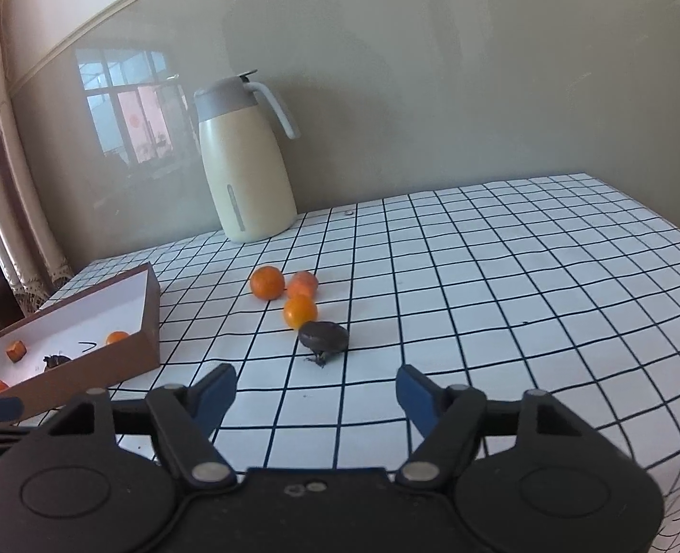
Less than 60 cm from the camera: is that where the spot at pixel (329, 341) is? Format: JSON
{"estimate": true}
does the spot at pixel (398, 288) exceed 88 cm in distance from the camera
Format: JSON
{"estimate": false}
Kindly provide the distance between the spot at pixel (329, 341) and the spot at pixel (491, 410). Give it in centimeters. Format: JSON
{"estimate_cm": 20.2}
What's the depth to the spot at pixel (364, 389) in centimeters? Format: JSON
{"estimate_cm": 25.0}
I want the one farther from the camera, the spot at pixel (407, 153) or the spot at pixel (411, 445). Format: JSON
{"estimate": "spot at pixel (407, 153)"}
